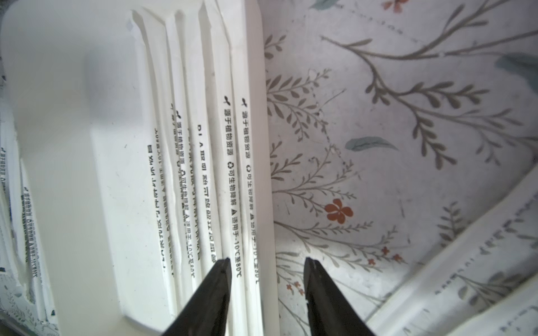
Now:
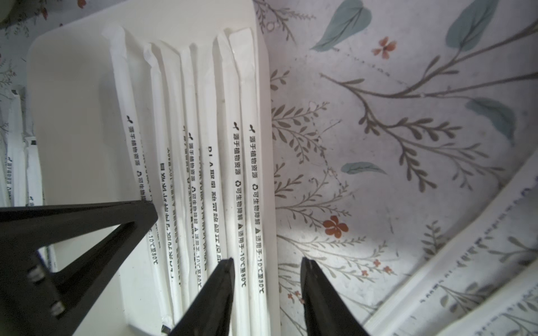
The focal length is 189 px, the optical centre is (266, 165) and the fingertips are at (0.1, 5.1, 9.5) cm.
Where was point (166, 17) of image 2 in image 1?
out of view
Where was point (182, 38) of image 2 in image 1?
[167, 5]
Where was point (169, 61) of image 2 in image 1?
[154, 31]
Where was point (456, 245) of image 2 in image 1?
[479, 229]
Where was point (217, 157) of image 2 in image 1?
[208, 137]
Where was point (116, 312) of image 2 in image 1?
[111, 304]
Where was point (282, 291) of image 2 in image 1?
[281, 282]
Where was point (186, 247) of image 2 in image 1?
[178, 236]
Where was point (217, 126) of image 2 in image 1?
[206, 102]
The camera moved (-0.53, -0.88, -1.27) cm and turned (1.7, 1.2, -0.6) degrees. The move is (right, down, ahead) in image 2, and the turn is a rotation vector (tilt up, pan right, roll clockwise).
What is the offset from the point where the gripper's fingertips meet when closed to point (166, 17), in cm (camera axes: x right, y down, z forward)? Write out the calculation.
Match in image 1: out of view, so can't triangulate
Estimated depth ~ 11.9 cm
Right of the camera ~ -6.3 cm
Down from the camera ~ -8.7 cm
Offset = (right, down, depth) - fingertips = (-6.3, -8.7, 11.9) - (0.1, 5.1, 9.5) = (-6.4, -13.8, 2.4) cm
Between the fingers? no
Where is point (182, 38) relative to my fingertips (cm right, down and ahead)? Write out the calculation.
Match in image 1: (167, 5)
Lens distortion: small
With the camera's turn undone = (167, 5) rotated by (-1.7, -1.2, 0.6) degrees = (166, 12)
Disparity in y = 12 - 38 = -26 px
Pixels from centre = 12 - 165 = -153 px
Depth = (focal length * move down - pixels from centre * move ahead) / disparity = (189 * (-0.88) - (-153) * (-1.27)) / (-26) = (-166.32 - 194.31) / (-26) = -360.63 / (-26) = 13.9 cm
Right of the camera ~ -6.2 cm
Down from the camera ~ -8.8 cm
Offset = (right, down, depth) - fingertips = (-6.2, -8.8, 13.9) - (0.1, 5.1, 9.5) = (-6.3, -13.9, 4.4) cm
Between the fingers? no
